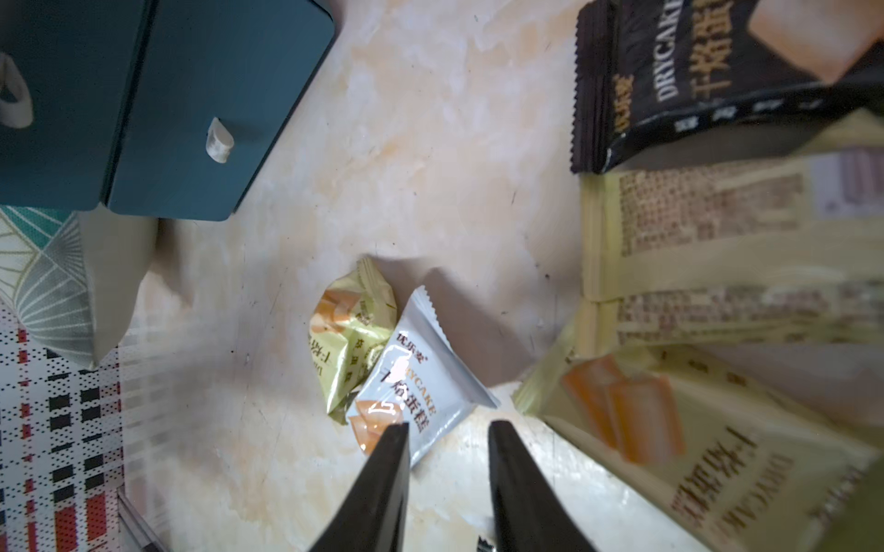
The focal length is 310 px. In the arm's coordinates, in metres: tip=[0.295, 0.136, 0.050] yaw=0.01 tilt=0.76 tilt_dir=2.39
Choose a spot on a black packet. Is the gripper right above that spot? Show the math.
Black packet: at (716, 81)
Going straight down, the gripper lands at: (493, 412)
Offset right in the image ~ 0.067 m
Offset up in the image ~ 0.092 m
Image right, in the arm's axes = (cos(yaw), sin(yaw)) = (cos(0.01), sin(0.01)) = (1.000, 0.010)
Image up, in the arm's axes = (-sin(yaw), cos(yaw)) = (-0.010, 1.000)
Move = offset right * image right + offset up * image up = 0.067 * (1.000, 0.010) + 0.092 * (-0.010, 1.000) = (0.066, 0.093) m
Target = tip + move = (0.295, 0.136) + (0.066, 0.093) = (0.361, 0.229) m
Distance to move = sqrt(0.066**2 + 0.093**2) = 0.114 m
Lined up (within 0.02 m)? 0.114 >= 0.02, so no
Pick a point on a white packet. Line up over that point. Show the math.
White packet: at (421, 388)
Going straight down, the gripper lands at: (493, 412)
Offset right in the image ~ -0.026 m
Offset up in the image ~ 0.007 m
Image right, in the arm's axes = (cos(yaw), sin(yaw)) = (cos(0.01), sin(0.01)) = (1.000, 0.010)
Image up, in the arm's axes = (-sin(yaw), cos(yaw)) = (-0.010, 1.000)
Move = offset right * image right + offset up * image up = -0.026 * (1.000, 0.010) + 0.007 * (-0.010, 1.000) = (-0.026, 0.007) m
Target = tip + move = (0.295, 0.136) + (-0.026, 0.007) = (0.269, 0.143) m
Distance to move = sqrt((-0.026)**2 + 0.007**2) = 0.027 m
Lined up already (within 0.02 m)? 0.027 >= 0.02, so no
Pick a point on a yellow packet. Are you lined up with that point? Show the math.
Yellow packet: at (738, 461)
Going straight down, the gripper lands at: (493, 412)
Offset right in the image ~ 0.071 m
Offset up in the image ~ 0.005 m (as if seen from straight overhead; perspective puts the point's pixel below the landing spot)
Image right, in the arm's axes = (cos(yaw), sin(yaw)) = (cos(0.01), sin(0.01)) = (1.000, 0.010)
Image up, in the arm's axes = (-sin(yaw), cos(yaw)) = (-0.010, 1.000)
Move = offset right * image right + offset up * image up = 0.071 * (1.000, 0.010) + 0.005 * (-0.010, 1.000) = (0.071, 0.006) m
Target = tip + move = (0.295, 0.136) + (0.071, 0.006) = (0.366, 0.142) m
Distance to move = sqrt(0.071**2 + 0.006**2) = 0.071 m
Lined up (within 0.02 m)? 0.071 >= 0.02, so no
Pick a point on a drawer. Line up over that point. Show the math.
Drawer: at (231, 60)
Going straight down, the gripper lands at: (493, 412)
Offset right in the image ~ -0.135 m
Offset up in the image ~ 0.160 m
Image right, in the arm's axes = (cos(yaw), sin(yaw)) = (cos(0.01), sin(0.01)) = (1.000, 0.010)
Image up, in the arm's axes = (-sin(yaw), cos(yaw)) = (-0.010, 1.000)
Move = offset right * image right + offset up * image up = -0.135 * (1.000, 0.010) + 0.160 * (-0.010, 1.000) = (-0.137, 0.159) m
Target = tip + move = (0.295, 0.136) + (-0.137, 0.159) = (0.158, 0.295) m
Distance to move = sqrt((-0.137)**2 + 0.159**2) = 0.210 m
Lined up already (within 0.02 m)? 0.210 >= 0.02, so no
